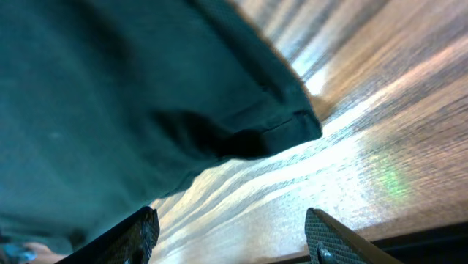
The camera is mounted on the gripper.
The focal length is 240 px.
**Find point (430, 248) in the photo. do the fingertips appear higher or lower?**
Higher.

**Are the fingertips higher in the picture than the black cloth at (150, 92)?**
No.

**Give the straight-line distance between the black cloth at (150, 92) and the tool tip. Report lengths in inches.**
Approximately 2.4 inches.

